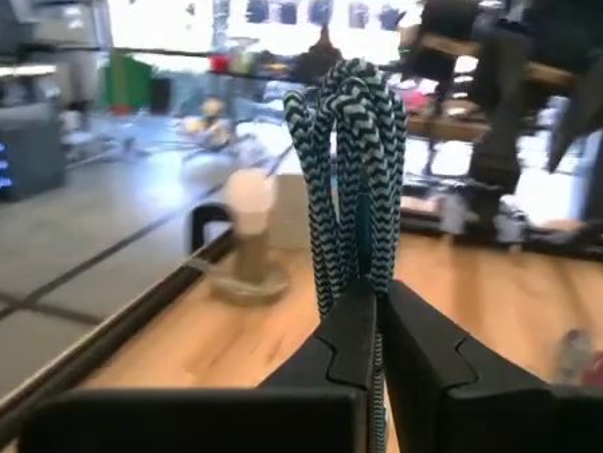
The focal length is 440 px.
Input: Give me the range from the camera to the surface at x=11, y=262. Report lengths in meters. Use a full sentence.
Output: The camera sees the surface at x=11, y=262 at a depth of 2.360 meters.
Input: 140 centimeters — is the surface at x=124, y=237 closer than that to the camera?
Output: No
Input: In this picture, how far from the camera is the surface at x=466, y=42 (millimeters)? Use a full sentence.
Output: The camera is separated from the surface at x=466, y=42 by 282 millimeters.
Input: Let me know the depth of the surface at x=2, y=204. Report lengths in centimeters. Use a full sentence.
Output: The distance from the camera to the surface at x=2, y=204 is 311.3 centimeters.
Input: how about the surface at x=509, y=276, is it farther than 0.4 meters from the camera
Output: Yes
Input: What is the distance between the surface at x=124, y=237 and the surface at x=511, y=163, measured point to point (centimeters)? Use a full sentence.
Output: The distance separating the surface at x=124, y=237 and the surface at x=511, y=163 is roughly 248.4 centimeters.
